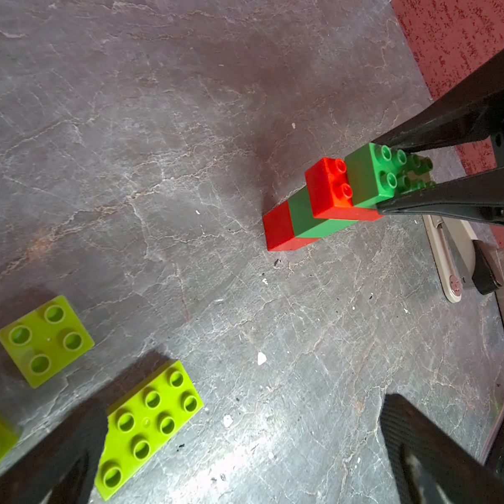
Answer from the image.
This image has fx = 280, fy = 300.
Looking from the camera, on which side of the square lime brick @ <47, 338> would you fail to find the top lime brick @ <150, 413>, right or left? -> left
Would you be wrong to say the top lime brick @ <150, 413> is in neither the centre nor the right of the picture? -> no
Does a rightward nudge carry the square lime brick @ <47, 338> away from the centre or toward the centre of the image? -> toward the centre
